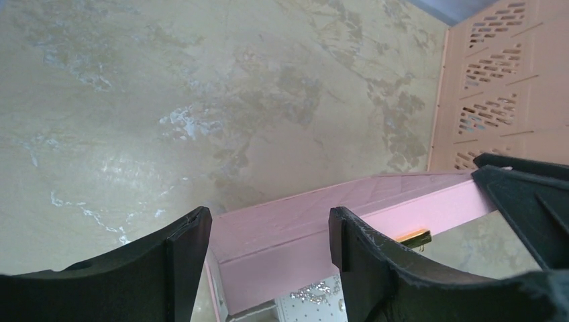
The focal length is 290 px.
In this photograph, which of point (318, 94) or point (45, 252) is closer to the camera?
point (45, 252)

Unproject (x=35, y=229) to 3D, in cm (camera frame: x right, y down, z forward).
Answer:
(-27.6, 7.1, 31.1)

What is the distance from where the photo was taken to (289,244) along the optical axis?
0.146 m

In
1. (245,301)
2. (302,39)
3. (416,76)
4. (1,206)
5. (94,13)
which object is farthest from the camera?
(416,76)

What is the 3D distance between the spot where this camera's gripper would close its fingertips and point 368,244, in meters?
0.064

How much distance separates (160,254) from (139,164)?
30.2cm

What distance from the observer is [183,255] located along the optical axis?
107mm

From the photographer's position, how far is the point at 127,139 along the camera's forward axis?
13.76 inches

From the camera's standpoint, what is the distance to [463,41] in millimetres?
519

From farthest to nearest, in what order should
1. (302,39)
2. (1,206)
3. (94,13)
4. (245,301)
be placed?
(302,39)
(94,13)
(1,206)
(245,301)

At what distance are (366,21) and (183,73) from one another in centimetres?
32.0

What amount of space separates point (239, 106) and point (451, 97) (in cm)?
37.6

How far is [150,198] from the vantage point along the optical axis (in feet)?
1.161

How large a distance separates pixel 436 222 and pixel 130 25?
403 millimetres

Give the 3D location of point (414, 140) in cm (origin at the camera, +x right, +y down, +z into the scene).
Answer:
(22.4, -4.1, 51.2)

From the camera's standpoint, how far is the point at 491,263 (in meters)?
0.560

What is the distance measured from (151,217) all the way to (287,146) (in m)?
0.203

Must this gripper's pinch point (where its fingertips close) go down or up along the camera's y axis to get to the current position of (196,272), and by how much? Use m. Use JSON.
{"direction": "down", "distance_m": 0.021}

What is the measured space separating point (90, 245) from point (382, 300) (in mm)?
361

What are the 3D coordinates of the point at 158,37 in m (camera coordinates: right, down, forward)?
(-0.169, -0.164, 0.371)

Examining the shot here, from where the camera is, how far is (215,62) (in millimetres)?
394

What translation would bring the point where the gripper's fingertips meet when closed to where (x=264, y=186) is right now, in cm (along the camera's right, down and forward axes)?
(-2.7, 0.6, 25.8)

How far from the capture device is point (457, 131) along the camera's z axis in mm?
478

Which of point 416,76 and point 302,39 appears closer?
point 302,39

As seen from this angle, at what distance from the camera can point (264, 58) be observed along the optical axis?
0.421 m

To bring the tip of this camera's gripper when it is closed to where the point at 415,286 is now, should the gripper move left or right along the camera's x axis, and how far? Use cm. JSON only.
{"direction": "right", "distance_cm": 3.4}

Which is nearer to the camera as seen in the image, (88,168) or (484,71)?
(88,168)
